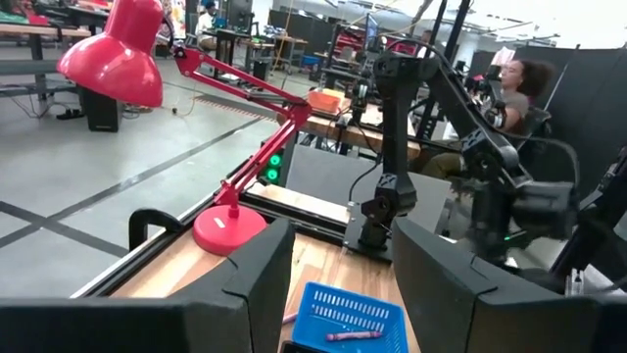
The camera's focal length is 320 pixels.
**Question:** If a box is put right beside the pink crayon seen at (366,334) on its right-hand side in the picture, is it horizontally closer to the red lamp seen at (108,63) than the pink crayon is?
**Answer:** no

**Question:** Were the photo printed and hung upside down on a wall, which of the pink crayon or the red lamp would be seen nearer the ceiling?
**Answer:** the pink crayon

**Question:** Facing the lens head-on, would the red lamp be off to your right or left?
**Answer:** right

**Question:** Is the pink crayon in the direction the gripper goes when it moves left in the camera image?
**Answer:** no

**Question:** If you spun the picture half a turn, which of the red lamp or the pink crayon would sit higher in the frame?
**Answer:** the pink crayon

